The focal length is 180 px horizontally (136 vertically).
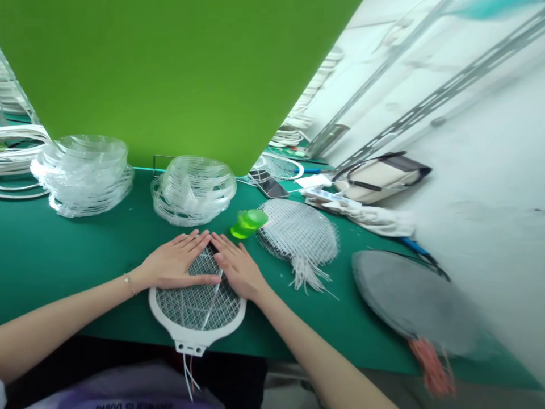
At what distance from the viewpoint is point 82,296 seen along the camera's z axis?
0.160 meters

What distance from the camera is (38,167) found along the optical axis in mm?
175

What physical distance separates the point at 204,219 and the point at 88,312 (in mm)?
293

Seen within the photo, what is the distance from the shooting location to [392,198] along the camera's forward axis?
782 mm

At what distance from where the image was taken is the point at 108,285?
190 mm

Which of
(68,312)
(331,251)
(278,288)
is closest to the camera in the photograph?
(68,312)

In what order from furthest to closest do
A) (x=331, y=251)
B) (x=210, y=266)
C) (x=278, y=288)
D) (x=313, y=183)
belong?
(x=313, y=183), (x=331, y=251), (x=278, y=288), (x=210, y=266)

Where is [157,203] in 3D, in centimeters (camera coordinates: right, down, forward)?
(-25.5, -0.3, 36.7)

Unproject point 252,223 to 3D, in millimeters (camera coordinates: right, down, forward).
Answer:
(-38, 53, 402)

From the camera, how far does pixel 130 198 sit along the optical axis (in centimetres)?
36.3

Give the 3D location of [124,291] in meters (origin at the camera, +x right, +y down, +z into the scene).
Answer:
(-0.199, 0.174, 0.199)

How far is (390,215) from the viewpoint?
725 mm

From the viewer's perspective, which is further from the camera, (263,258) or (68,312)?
(263,258)

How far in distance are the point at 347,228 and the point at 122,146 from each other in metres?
0.693

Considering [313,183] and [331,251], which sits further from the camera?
[313,183]

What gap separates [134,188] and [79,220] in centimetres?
17.6

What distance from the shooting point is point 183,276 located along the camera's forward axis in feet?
0.854

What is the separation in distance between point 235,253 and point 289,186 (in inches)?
16.89

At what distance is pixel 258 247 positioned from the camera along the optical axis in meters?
0.452

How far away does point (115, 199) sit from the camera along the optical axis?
1.038 feet

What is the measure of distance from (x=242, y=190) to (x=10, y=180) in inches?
27.09

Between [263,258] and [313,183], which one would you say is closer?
[263,258]

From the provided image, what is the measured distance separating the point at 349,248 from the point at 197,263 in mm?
399
